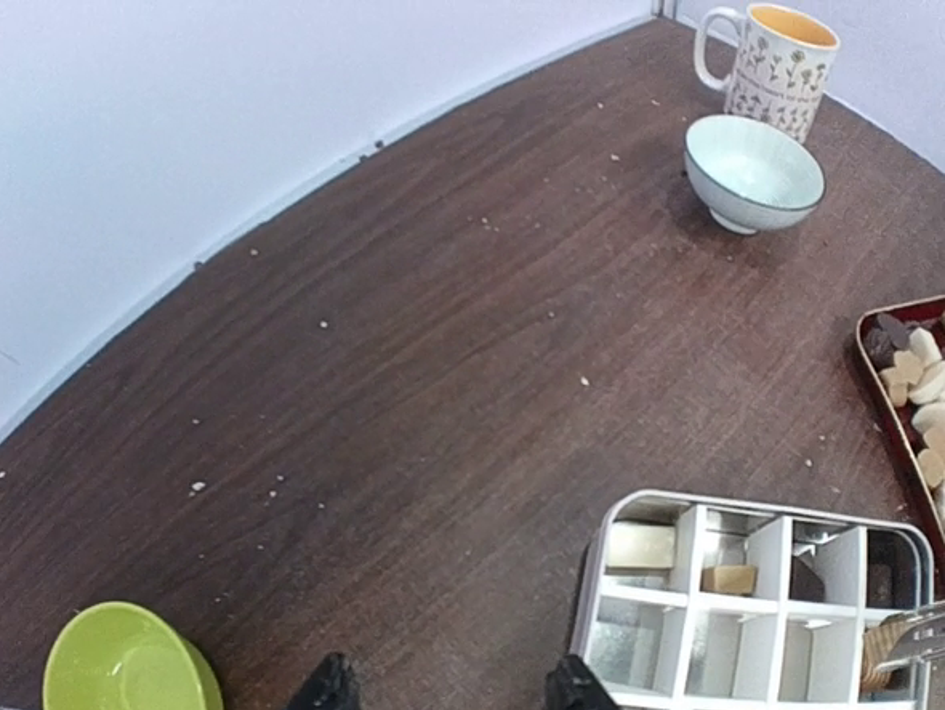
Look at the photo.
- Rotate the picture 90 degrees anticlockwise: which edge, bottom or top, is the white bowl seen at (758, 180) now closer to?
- Top
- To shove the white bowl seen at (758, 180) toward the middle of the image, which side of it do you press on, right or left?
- Right
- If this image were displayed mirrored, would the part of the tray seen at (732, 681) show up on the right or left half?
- Left
